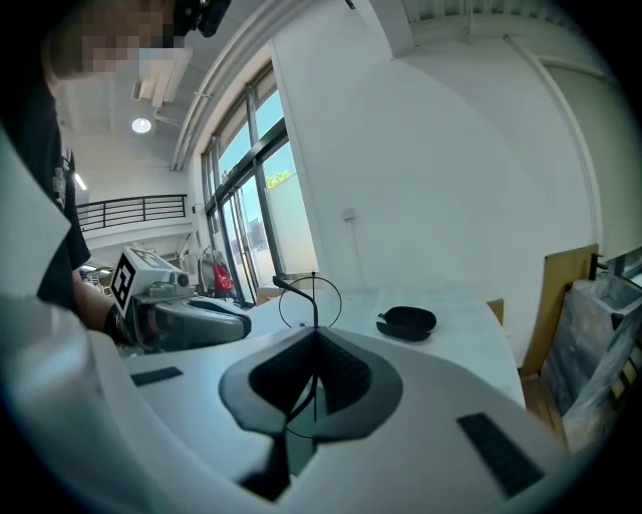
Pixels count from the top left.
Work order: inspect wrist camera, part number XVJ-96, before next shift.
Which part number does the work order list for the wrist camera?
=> XVJ-96
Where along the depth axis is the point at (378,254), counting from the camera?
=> 101.7 centimeters
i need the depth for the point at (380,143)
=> 84.2 centimeters
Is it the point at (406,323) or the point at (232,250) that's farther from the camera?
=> the point at (232,250)
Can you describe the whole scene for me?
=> A gripper with dark pads reaches over a white table, with a thin wire-framed item between its jaws and a black, dish-like object further back. A person in dark clothing is on the left beside a device with a black-and-white marker. Behind them are tall windows, white walls and a railing on an upper level.
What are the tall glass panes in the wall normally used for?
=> Letting in daylight
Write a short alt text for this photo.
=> A gripper's view of thin wire-rimmed glasses held over a white table in a bright room.
